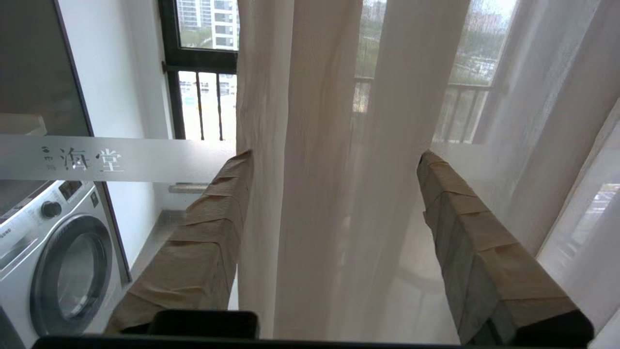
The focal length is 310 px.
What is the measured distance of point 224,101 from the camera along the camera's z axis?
1.845m

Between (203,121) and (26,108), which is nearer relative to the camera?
(26,108)

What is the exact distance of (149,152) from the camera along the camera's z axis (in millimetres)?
454

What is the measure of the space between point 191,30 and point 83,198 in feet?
3.348

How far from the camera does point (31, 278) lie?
3.184ft

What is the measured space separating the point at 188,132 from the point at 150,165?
60.89 inches

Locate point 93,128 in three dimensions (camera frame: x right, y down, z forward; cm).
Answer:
(-91.2, -20.8, 128.1)

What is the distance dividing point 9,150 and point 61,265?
0.858m

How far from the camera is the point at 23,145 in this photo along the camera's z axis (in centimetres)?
43.9

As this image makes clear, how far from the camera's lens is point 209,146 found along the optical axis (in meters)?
0.470

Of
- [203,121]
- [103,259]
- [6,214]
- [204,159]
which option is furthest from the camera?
[203,121]

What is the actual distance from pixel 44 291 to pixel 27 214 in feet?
0.859

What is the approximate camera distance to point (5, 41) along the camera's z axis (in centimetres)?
106.4

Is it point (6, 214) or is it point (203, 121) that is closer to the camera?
point (6, 214)

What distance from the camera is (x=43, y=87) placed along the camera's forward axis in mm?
1153

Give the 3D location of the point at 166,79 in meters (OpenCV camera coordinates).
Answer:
(-0.812, -0.545, 1.719)

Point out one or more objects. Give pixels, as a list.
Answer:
- sheer curtain (329,97)

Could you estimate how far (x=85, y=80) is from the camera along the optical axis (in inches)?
48.04
